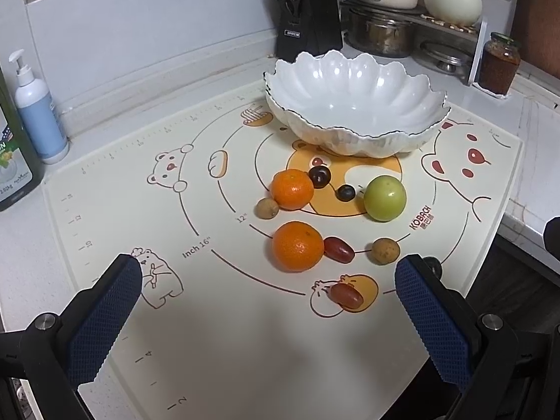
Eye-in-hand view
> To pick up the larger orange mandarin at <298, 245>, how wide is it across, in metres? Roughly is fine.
My estimate is 0.05 metres.
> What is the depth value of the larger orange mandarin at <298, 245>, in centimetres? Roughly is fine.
26 centimetres from the camera.
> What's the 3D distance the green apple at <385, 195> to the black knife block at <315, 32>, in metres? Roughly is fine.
~0.47 metres
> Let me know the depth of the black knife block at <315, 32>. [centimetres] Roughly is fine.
Approximately 64 centimetres.
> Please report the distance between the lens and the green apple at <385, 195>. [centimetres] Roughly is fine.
It's roughly 30 centimetres from the lens.
